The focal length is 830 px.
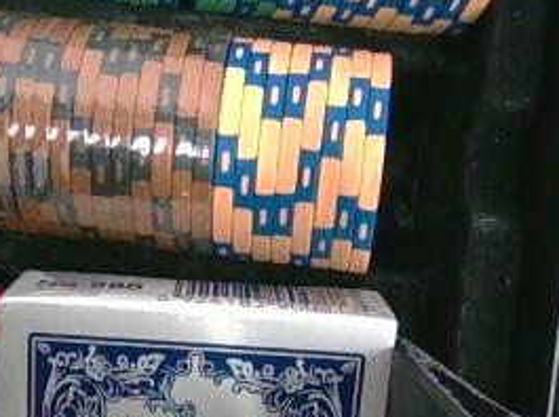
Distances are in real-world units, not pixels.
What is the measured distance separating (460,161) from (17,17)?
0.265 ft

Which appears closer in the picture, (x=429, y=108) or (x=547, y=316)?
(x=547, y=316)

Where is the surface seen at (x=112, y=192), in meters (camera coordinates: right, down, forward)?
(-0.028, -0.003, 0.136)

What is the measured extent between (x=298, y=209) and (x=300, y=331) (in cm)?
2.0

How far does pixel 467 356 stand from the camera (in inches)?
5.55

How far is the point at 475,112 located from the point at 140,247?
0.208 ft

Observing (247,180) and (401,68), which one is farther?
(401,68)

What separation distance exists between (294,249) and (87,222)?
36mm

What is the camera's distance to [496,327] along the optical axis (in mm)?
140

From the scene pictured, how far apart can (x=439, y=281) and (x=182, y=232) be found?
4.6 cm

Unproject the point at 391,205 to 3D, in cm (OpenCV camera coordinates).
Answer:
(2.0, 0.0, 15.5)

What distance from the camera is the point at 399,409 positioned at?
12.9cm

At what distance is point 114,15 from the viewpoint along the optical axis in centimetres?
15.4

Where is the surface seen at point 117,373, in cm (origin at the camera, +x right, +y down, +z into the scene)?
(-2.7, 2.8, 13.5)

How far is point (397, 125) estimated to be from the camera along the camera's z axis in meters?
0.156

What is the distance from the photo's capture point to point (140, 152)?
0.133m

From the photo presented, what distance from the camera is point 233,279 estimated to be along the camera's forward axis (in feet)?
0.508

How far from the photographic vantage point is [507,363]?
13.9cm

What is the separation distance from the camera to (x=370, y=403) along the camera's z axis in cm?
13.8

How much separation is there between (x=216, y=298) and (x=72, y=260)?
32mm

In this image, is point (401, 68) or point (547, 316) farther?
point (401, 68)
